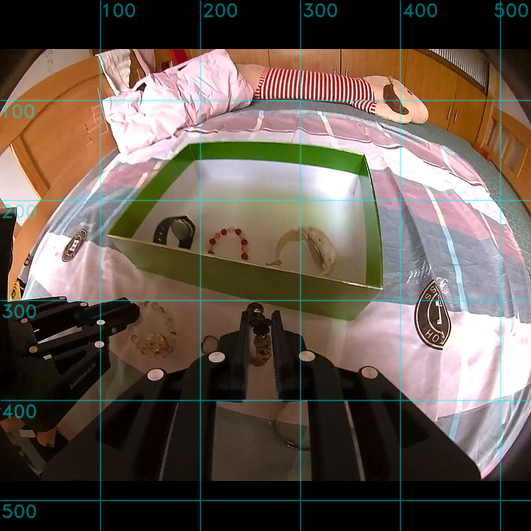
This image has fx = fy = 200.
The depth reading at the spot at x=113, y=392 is 0.151m.
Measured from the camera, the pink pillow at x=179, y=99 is 0.443m away.
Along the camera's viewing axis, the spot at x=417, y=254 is 0.204m out.
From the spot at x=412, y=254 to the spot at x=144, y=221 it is 0.356m.
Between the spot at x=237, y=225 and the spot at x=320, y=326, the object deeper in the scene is the spot at x=237, y=225.
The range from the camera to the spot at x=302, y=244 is 0.237m.
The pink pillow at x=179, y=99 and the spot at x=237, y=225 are 0.552m apart.
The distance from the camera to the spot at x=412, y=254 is 0.213m.
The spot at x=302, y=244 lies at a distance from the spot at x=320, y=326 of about 0.099m.
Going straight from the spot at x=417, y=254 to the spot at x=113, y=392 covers 0.402m.
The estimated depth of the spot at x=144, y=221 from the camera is 0.238m.
